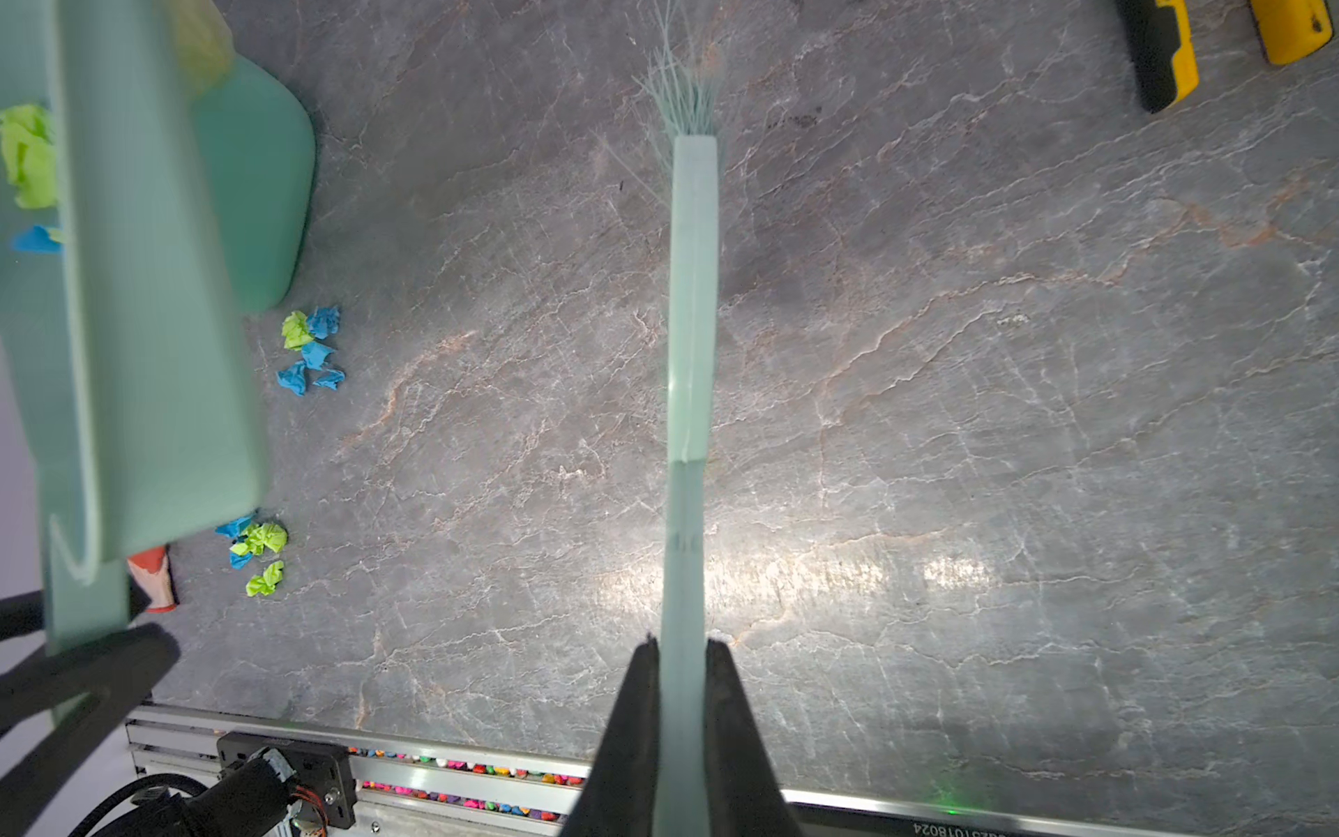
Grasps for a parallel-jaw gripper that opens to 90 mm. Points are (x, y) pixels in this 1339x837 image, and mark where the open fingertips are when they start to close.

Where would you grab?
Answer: [[315, 301], [321, 382]]

